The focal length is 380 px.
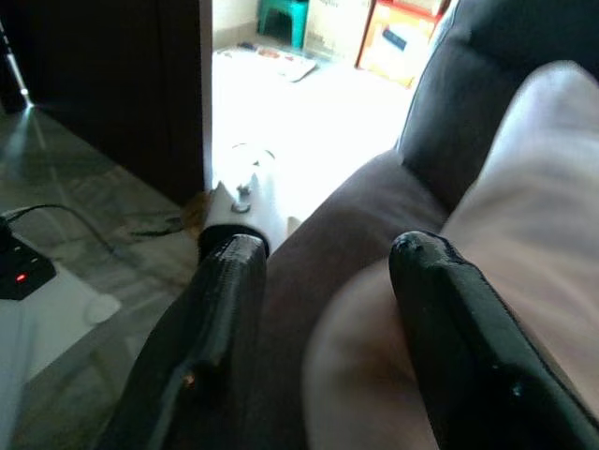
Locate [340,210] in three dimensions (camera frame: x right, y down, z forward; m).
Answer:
(0.050, -0.013, 0.477)

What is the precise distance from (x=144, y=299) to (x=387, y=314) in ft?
3.241

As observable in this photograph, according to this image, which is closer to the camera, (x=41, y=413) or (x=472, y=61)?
(x=472, y=61)

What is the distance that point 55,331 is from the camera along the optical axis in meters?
0.539

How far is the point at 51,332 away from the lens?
21.14 inches

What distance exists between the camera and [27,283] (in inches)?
22.33

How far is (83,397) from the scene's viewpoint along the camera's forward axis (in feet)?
2.728

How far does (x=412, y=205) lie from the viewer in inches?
19.89

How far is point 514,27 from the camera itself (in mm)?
441

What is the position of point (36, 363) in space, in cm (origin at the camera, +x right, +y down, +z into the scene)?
(-35.6, 19.2, 50.2)

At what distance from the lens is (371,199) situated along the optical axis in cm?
50.0

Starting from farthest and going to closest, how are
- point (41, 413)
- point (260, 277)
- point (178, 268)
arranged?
point (178, 268), point (41, 413), point (260, 277)

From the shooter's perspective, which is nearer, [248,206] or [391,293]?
[391,293]

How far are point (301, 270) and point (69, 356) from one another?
1.288ft

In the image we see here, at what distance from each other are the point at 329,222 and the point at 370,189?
9.6cm

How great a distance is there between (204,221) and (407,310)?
88.9cm

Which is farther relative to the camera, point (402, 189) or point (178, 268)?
point (178, 268)

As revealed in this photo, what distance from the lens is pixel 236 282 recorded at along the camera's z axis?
0.073m

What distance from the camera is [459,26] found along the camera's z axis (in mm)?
492

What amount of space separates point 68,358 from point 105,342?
6.5 cm

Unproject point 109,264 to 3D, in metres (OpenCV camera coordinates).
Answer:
(-0.521, 0.120, 1.020)

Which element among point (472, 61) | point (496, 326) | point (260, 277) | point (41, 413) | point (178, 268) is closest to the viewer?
point (496, 326)

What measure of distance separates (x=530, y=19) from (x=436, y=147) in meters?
0.174
